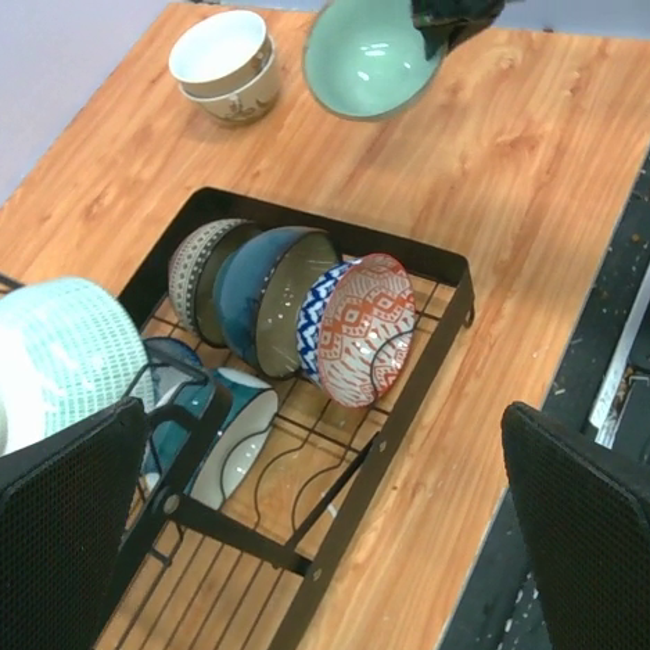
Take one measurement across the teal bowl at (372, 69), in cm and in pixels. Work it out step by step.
Real size ≈ 11.3 cm
Opposite edges: (304, 60), (442, 60)
Size in the image = 442 - 304 = 138 px
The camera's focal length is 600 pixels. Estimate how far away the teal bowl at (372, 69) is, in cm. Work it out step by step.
Distance = focal length · real size / size in the image = 600 · 11.3 / 138 = 49.1 cm
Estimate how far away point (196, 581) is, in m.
0.468
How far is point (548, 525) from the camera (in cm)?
11.7
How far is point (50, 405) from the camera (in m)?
0.241
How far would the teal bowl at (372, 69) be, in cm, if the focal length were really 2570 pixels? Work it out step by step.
Distance = focal length · real size / size in the image = 2570 · 11.3 / 138 = 210.4 cm
